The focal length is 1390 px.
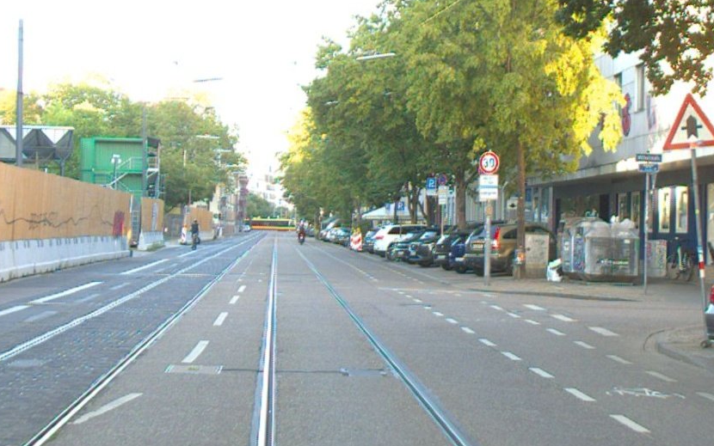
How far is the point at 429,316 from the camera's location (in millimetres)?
22967

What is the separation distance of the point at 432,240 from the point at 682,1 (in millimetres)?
32508

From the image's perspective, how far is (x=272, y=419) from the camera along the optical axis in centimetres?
1099

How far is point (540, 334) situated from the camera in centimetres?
1981

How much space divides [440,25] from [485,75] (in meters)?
1.92

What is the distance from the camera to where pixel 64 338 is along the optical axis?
17.3 meters

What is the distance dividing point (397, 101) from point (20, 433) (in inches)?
1704

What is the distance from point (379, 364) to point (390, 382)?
1.64 metres

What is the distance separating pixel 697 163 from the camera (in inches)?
1572

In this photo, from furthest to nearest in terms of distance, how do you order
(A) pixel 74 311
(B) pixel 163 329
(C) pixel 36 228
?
(C) pixel 36 228 > (A) pixel 74 311 > (B) pixel 163 329

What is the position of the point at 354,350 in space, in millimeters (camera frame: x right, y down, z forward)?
(-30, 1448, 16615)

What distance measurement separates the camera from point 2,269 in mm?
36018

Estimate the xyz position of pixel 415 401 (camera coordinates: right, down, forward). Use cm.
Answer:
(49, 145, 1180)

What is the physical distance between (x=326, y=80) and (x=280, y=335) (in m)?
37.9

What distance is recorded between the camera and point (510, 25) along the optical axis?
134ft

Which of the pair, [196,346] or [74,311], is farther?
[74,311]

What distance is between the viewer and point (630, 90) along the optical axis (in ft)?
155

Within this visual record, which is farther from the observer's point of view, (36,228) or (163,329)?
(36,228)

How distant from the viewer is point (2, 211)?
36492 mm

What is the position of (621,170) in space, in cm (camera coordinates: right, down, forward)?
(894, -170, 4756)

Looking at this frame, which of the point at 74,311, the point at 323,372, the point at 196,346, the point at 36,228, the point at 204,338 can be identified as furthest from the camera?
the point at 36,228

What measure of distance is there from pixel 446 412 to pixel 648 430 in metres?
1.62

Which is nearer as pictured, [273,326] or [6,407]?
[6,407]
